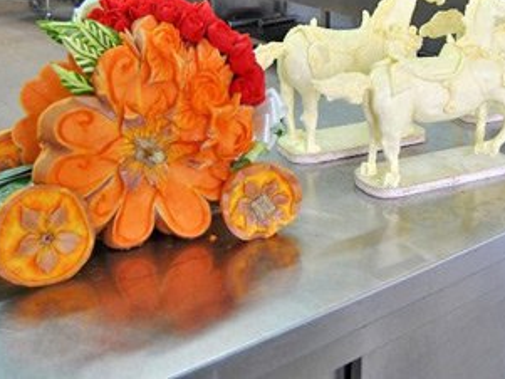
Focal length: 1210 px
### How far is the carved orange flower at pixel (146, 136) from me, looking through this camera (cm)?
Approx. 239.8cm.

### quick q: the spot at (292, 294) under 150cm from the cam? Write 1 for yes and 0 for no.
0

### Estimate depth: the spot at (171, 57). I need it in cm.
Approx. 234.9cm.

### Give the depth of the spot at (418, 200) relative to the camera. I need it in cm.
Approx. 264.8cm.

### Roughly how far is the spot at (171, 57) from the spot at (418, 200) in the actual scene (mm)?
Approx. 659mm.

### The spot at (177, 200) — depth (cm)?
Approx. 243.9cm.

